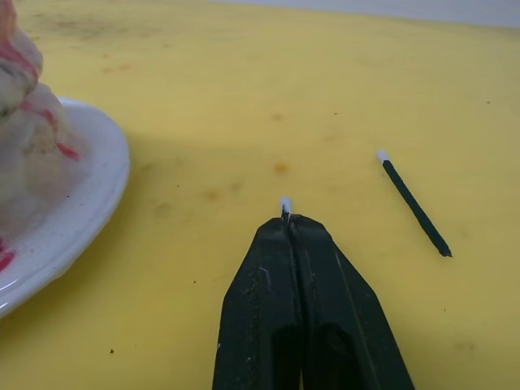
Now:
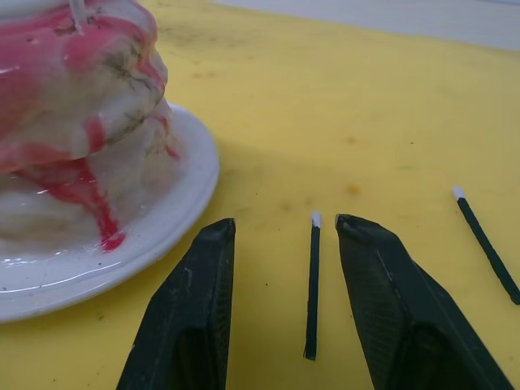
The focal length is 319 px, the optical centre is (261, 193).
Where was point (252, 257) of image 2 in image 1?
[176, 255]
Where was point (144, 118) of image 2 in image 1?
[8, 110]
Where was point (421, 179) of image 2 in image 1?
[347, 148]
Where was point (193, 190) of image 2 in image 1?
[99, 190]
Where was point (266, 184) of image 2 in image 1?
[188, 175]
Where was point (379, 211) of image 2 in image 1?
[309, 186]
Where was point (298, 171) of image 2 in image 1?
[222, 156]
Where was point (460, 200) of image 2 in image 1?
[385, 162]
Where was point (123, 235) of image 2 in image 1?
[11, 253]
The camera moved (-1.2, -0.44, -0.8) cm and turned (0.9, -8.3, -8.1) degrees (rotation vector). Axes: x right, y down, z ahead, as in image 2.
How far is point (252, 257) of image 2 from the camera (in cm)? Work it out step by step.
Match in image 1: (176, 255)
Lens distortion: small
Corrected for the turn = (176, 255) rotated by (-0.9, 8.3, 8.1) degrees = (216, 249)
Disparity in x = 216 − 252 = -36 px
Pixels from centre = 216 − 261 = -45 px
Depth = (focal length × move right − pixels from centre × move ahead) / disparity = (319 × (-1.2) − (-45) × (-0.8)) / (-36) = (-382.8 − 36) / (-36) = -418.8 / (-36) = 11.6 cm
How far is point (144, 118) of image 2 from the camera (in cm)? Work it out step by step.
Match in image 1: (8, 110)
Lens distortion: too large to triangulate
Estimated depth ≈ 9.3 cm
